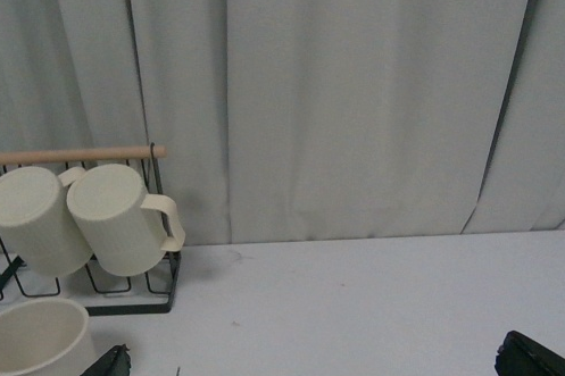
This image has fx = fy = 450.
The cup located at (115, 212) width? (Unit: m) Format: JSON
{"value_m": 0.083}
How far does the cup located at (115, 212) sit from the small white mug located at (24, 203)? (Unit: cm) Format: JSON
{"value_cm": 8.8}
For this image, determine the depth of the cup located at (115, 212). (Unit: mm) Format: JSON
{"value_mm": 416}
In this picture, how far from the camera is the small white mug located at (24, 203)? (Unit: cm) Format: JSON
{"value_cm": 42.1}
